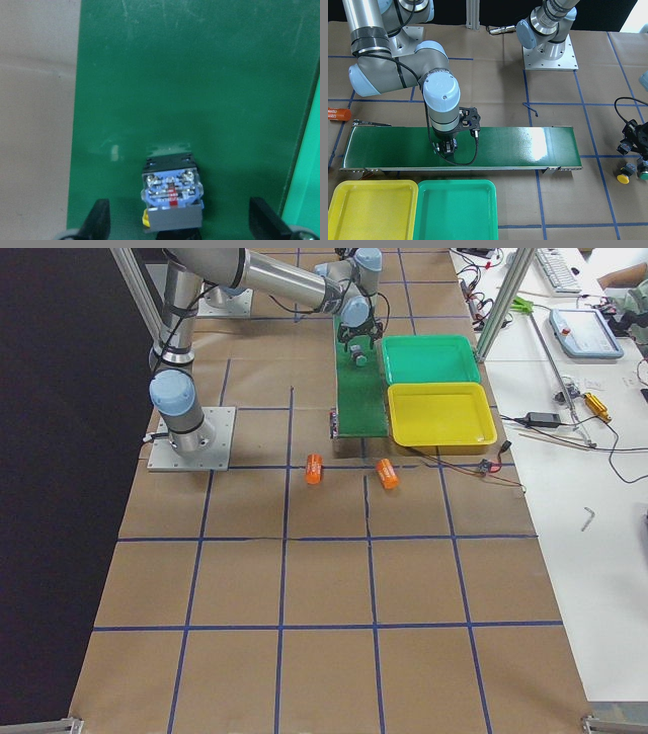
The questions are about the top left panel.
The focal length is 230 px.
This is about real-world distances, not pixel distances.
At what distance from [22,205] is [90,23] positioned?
0.216 m

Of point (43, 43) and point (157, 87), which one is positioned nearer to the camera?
point (157, 87)

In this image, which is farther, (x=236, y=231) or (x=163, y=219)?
(x=236, y=231)

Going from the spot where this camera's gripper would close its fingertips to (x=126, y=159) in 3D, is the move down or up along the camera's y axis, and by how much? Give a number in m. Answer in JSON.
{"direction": "up", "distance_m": 0.032}

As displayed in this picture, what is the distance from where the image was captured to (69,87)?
225 millimetres

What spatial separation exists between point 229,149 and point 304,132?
85 millimetres

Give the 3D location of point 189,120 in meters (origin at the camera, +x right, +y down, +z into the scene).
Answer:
(0.017, 0.002, 0.153)

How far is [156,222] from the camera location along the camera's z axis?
5.65 inches

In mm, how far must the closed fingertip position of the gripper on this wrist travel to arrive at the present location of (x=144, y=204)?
24

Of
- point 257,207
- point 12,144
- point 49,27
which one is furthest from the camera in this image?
point 12,144

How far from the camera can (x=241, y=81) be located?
0.147 m

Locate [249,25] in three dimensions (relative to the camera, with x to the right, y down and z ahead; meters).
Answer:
(0.053, -0.057, 0.141)

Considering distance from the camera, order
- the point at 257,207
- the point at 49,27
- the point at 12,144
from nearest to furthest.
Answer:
the point at 257,207, the point at 49,27, the point at 12,144

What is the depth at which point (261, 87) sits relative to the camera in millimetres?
147

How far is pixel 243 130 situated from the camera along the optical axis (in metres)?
0.152

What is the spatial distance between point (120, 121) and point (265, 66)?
0.100 metres

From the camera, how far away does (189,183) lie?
0.142 meters

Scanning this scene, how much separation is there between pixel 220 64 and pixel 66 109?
158 millimetres

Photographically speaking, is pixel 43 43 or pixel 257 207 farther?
pixel 43 43

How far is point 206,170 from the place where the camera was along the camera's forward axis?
0.520 feet

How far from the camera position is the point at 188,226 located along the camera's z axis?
142 millimetres

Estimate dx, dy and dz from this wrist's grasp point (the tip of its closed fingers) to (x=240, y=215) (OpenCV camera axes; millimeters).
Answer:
(44, 9, 4)

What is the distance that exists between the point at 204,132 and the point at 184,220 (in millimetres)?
56

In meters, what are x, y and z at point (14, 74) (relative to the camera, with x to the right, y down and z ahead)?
(-0.146, -0.043, 0.225)

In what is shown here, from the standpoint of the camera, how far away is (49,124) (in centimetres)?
23.3

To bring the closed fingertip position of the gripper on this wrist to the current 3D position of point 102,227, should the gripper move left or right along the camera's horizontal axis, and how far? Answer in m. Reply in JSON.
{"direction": "left", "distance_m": 0.044}

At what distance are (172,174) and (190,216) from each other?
2.8cm
